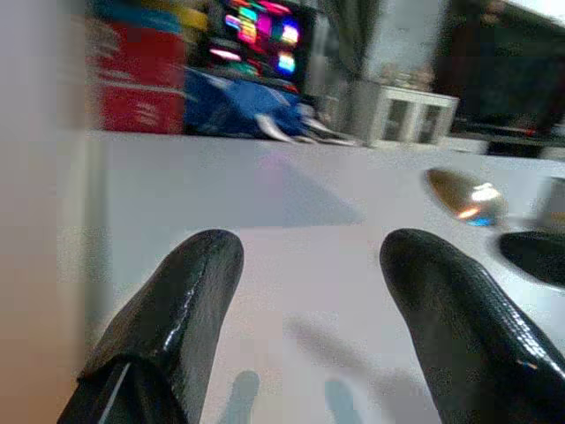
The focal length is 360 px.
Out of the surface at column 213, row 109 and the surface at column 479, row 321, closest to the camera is the surface at column 479, row 321.
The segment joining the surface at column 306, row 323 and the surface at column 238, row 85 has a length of 72.1 cm.
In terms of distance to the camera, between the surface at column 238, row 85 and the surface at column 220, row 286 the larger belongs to the surface at column 238, row 85.
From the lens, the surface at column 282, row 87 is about 92.8 cm away.
